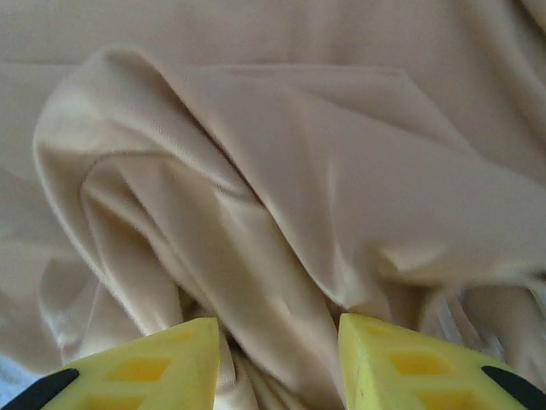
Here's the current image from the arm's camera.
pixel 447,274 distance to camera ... 85 millimeters
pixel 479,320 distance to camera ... 105 millimeters
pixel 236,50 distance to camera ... 132 millimeters
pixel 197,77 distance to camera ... 90 millimeters
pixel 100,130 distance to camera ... 91 millimeters
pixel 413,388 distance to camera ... 58 millimeters
